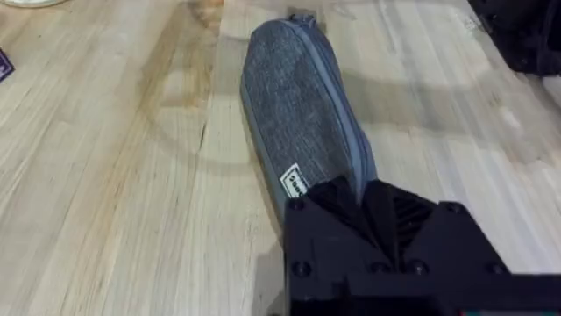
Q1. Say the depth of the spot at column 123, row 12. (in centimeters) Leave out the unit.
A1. 39.3

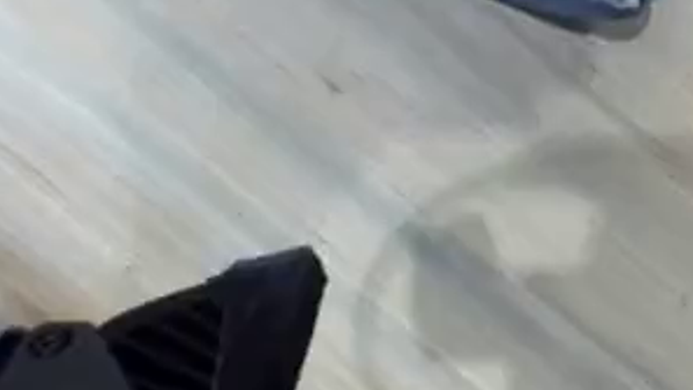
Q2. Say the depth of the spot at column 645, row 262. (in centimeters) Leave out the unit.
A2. 40.1

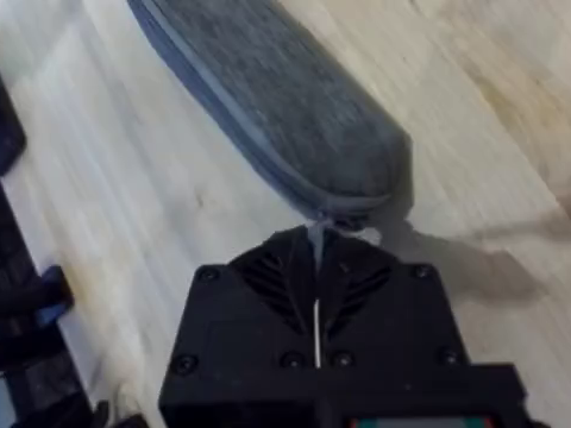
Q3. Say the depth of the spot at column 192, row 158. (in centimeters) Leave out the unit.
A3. 35.4

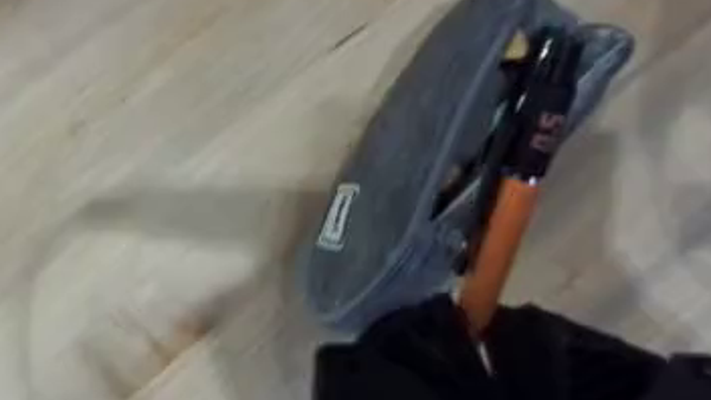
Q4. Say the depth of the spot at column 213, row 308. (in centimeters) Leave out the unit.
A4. 44.2

